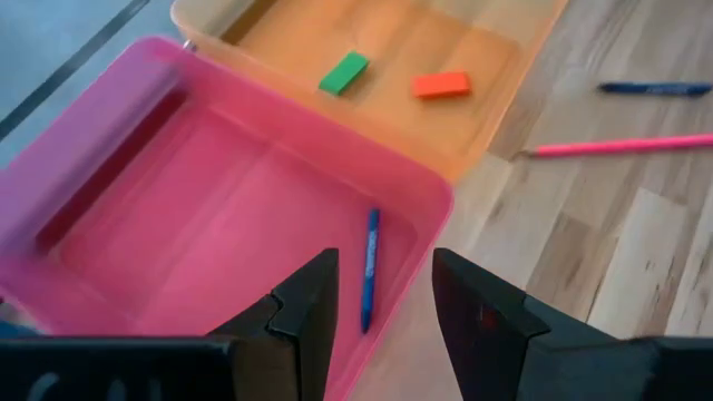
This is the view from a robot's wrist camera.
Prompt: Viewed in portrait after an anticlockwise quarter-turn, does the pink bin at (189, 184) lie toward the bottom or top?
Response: Bottom.

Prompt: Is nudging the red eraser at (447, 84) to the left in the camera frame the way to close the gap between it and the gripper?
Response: Yes.

